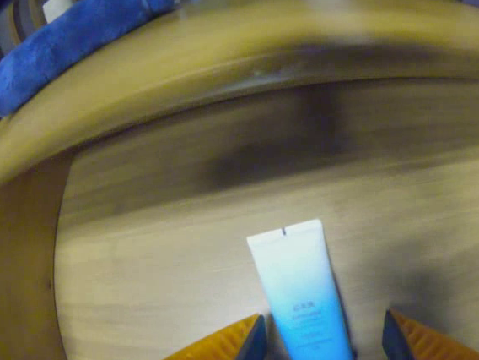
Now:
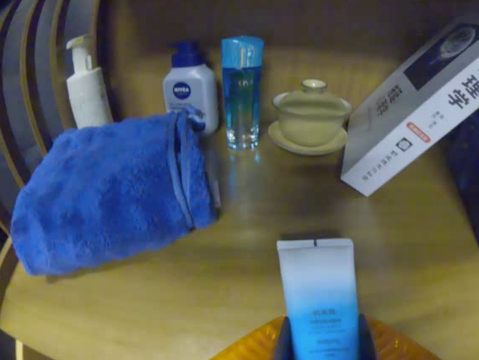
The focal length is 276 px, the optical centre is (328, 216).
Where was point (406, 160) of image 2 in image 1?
out of view
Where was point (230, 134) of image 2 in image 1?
out of view
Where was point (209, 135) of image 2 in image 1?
out of view
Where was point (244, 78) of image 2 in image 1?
out of view
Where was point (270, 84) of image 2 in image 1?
out of view
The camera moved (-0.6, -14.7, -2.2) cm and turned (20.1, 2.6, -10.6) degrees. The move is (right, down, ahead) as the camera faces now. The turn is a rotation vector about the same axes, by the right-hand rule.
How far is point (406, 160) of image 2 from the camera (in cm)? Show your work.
In image 1: out of view, so can't triangulate
Depth ≈ 21.3 cm
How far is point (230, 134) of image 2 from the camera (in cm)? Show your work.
In image 1: out of view, so can't triangulate
Depth ≈ 28.0 cm
